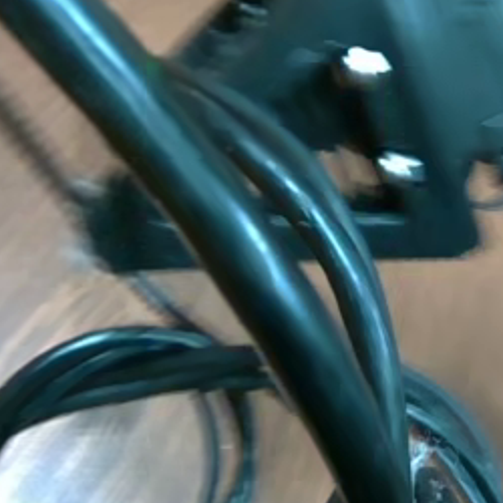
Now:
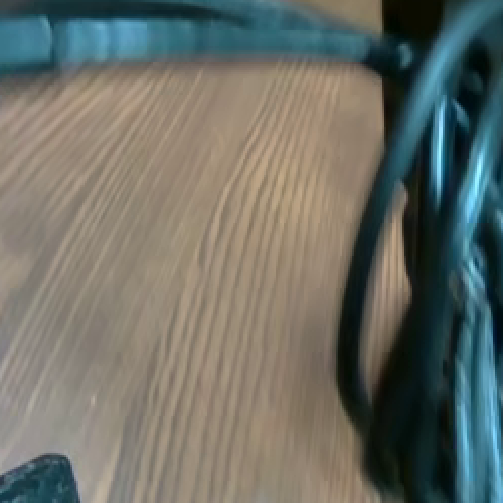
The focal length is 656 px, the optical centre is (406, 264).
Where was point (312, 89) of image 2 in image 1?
hidden
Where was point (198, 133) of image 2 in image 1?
hidden
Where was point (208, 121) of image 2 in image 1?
hidden
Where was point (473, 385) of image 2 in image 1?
moved
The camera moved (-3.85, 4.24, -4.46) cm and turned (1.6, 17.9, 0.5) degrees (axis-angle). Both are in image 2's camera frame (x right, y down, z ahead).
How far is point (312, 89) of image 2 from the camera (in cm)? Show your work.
In image 1: hidden, so can't triangulate
Depth ~ 73.2 cm
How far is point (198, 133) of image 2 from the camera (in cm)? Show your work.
In image 1: hidden, so can't triangulate
Depth ~ 57.8 cm
